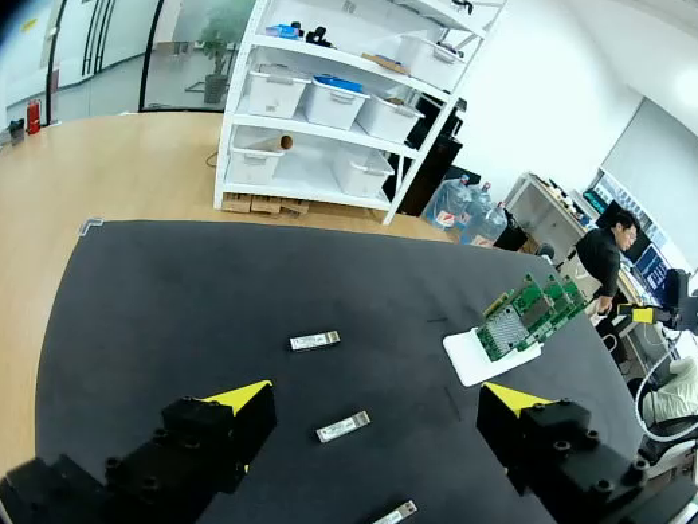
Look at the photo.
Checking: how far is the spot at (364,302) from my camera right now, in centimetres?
38.2

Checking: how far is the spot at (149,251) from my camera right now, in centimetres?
31.0

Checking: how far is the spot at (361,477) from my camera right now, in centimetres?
21.4

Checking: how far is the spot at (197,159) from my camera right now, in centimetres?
180.9

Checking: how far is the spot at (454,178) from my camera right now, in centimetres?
244.0

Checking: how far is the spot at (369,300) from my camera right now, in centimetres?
38.8

